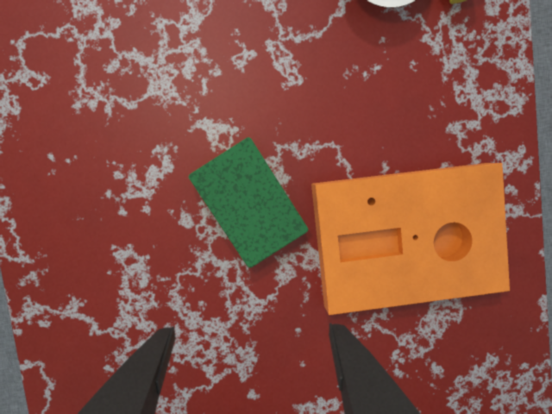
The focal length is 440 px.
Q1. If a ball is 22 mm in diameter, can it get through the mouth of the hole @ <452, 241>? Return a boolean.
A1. True

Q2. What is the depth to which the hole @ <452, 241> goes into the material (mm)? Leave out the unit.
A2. 20

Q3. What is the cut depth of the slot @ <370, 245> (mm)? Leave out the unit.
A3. 12

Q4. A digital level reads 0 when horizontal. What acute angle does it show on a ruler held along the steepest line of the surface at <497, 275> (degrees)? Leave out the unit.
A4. 0

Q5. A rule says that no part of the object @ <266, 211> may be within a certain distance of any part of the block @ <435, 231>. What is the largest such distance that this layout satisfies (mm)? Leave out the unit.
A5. 11

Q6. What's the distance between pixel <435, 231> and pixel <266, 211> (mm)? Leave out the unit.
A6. 165

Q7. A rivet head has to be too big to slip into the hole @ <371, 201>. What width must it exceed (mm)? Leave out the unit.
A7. 8

